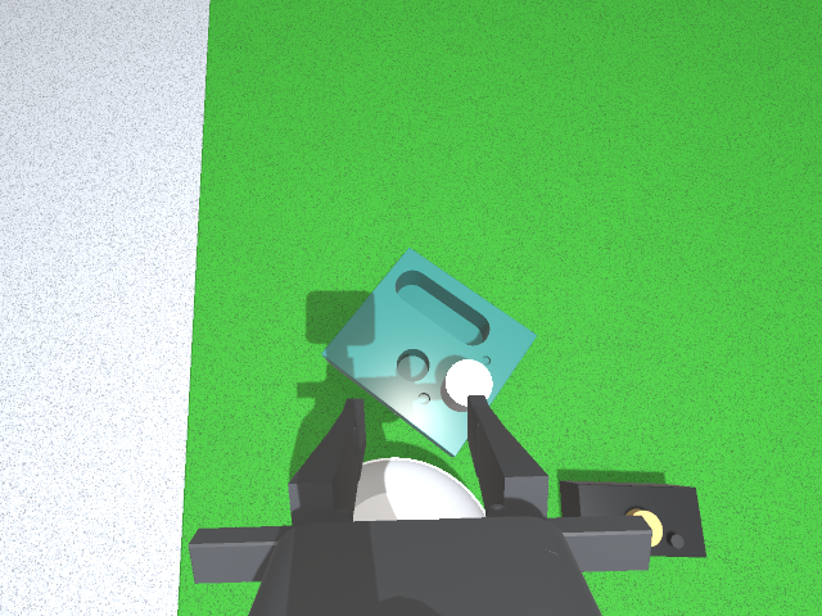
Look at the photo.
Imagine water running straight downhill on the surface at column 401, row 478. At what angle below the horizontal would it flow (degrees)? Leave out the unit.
56

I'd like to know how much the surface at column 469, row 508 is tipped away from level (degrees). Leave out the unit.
65

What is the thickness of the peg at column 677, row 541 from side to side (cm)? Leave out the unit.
0.9

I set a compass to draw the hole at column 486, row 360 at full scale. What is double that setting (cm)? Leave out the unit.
0.8

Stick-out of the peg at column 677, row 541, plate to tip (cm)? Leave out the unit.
0.6

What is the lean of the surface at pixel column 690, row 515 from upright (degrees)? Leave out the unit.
90

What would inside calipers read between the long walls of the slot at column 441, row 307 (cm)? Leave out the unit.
3.0

